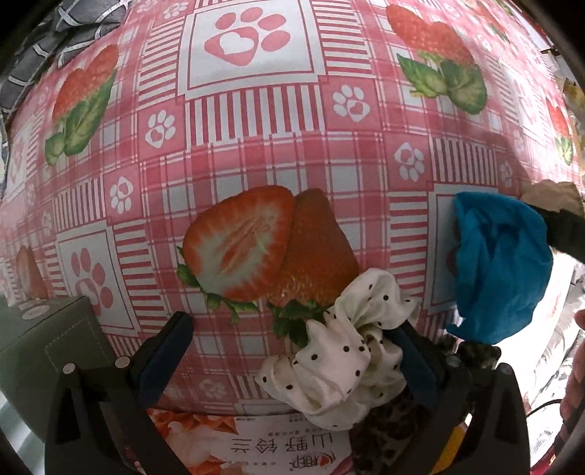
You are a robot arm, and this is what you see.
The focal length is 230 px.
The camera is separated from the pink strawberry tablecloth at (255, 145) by 9.1 cm.
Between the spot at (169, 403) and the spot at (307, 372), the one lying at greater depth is the spot at (169, 403).
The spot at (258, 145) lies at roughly 9.1 cm from the camera.
